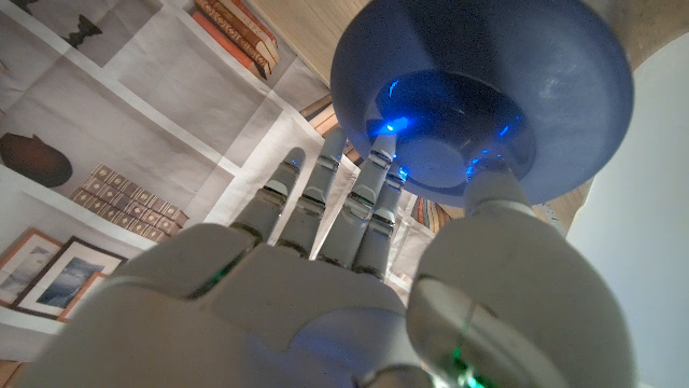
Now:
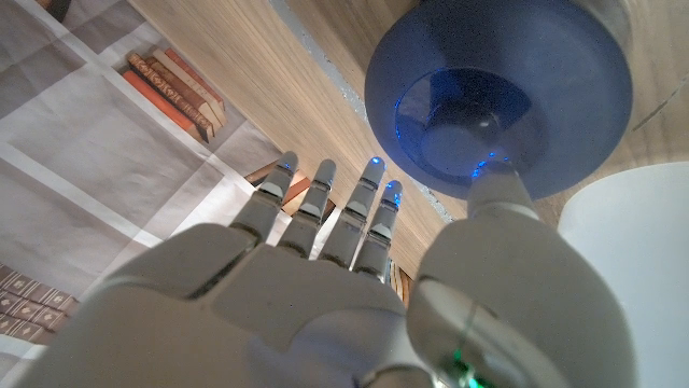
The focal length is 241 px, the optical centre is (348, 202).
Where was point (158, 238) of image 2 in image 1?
[236, 166]
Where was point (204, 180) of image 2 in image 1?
[266, 114]
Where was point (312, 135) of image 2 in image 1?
hidden
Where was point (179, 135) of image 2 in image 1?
[242, 72]
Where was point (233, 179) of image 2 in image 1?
[290, 113]
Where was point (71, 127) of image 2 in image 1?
[160, 66]
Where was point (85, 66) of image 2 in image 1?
[163, 8]
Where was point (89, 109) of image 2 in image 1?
[171, 49]
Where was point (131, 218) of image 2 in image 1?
[214, 146]
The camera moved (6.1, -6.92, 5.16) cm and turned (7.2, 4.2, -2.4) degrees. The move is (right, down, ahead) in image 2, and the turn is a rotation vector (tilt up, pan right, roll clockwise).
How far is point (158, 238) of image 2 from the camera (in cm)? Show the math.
Same point in image 1: (236, 166)
Lens distortion: small
Without the rotation = (236, 166) rotated by (-7.2, -4.2, 2.4) degrees = (216, 191)
Parallax in x = 216 - 158 = 58 px
Pixels from centre = 216 - 348 = -132 px
Depth = (focal length * move right - pixels from centre * move ahead) / parallax = (241 * 6.1 - (-132) * 5.16) / 58 = (1470.1 - (-681.12)) / 58 = 2151.22 / 58 = 37.1 cm
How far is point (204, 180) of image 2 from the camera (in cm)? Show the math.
Same point in image 1: (266, 114)
Lens distortion: small
Without the rotation = (266, 114) rotated by (-7.2, -4.2, 2.4) degrees = (252, 141)
Parallax in x = 252 - 204 = 48 px
Pixels from centre = 252 - 348 = -96 px
Depth = (focal length * move right - pixels from centre * move ahead) / parallax = (241 * 6.1 - (-96) * 5.16) / 48 = (1470.1 - (-495.36)) / 48 = 1965.46 / 48 = 40.9 cm
